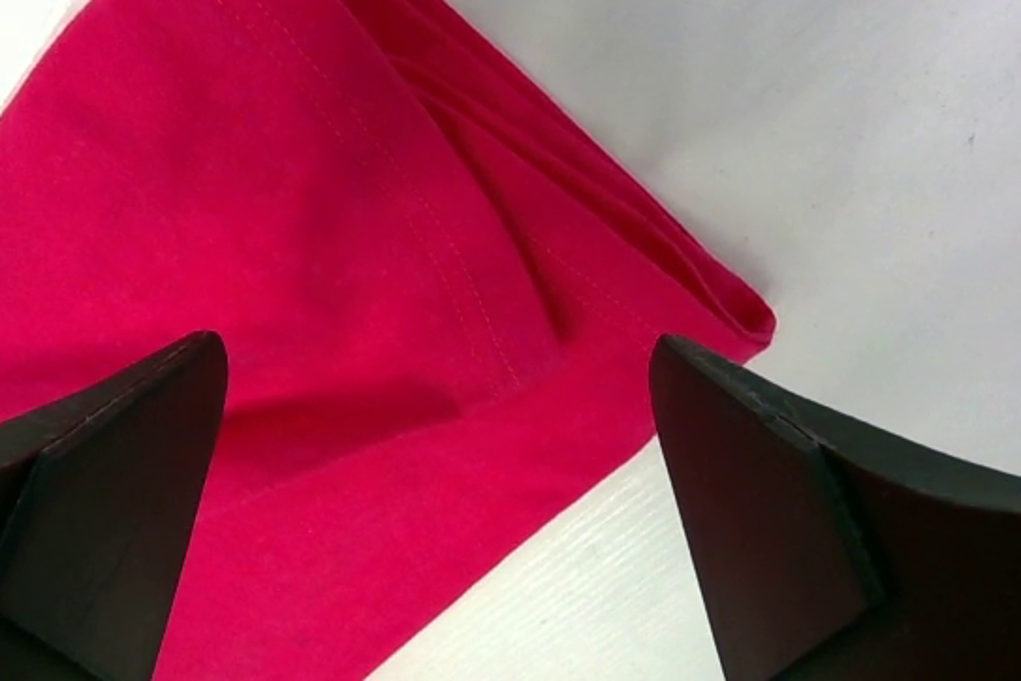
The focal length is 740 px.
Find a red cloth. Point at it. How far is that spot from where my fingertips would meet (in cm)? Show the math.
Where the fingertips would meet: pixel (423, 339), depth ≈ 14.9 cm
Red cloth: pixel (267, 149), depth ≈ 17.5 cm
Forward = object depth - fingertip depth = 17.5 - 14.9 = 2.6 cm
Right of the fingertips ≈ -3.7 cm
Down from the fingertips ≈ -4.2 cm
Total distance = √(forward² + right² + down²) = √(2.6² + (-3.7)² + (-4.2)²) = 6.2 cm
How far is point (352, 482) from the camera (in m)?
0.219
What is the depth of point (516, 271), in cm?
18.4
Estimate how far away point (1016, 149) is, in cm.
17.8
